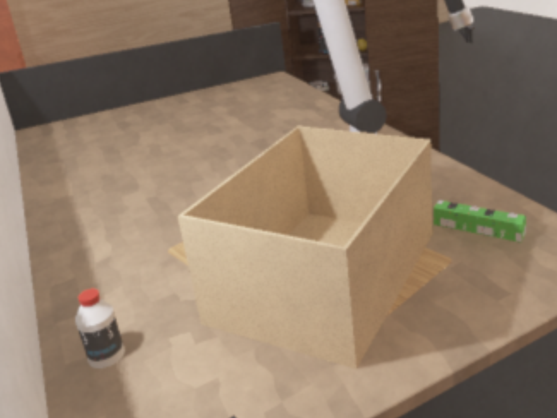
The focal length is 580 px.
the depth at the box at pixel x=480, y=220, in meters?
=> 1.180 meters
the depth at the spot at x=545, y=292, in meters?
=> 1.015 meters
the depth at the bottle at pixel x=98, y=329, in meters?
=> 0.992 meters
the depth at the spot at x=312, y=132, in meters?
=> 1.245 meters
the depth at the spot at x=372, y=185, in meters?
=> 1.232 meters
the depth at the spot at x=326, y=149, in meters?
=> 1.248 meters
